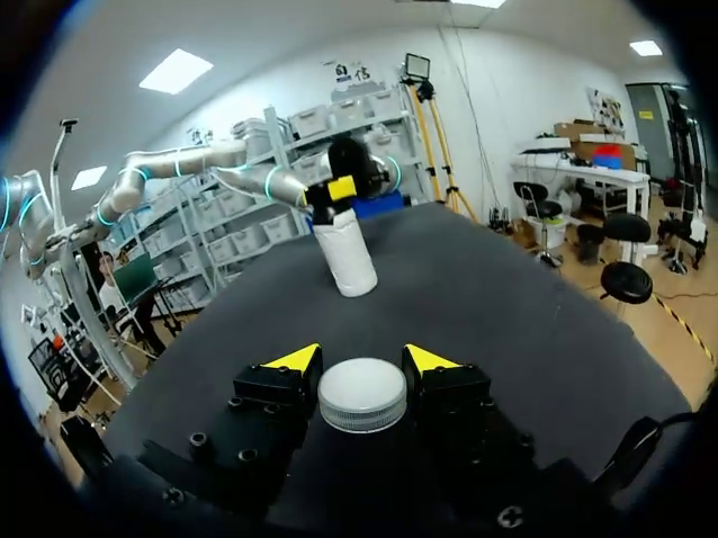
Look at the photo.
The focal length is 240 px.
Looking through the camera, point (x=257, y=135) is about 1690 mm away.
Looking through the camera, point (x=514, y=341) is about 185 mm away.
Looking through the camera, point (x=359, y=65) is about 1786 mm away.
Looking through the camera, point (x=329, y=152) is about 371 mm away.
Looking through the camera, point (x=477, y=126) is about 1897 mm away.
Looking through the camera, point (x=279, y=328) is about 336 mm away.
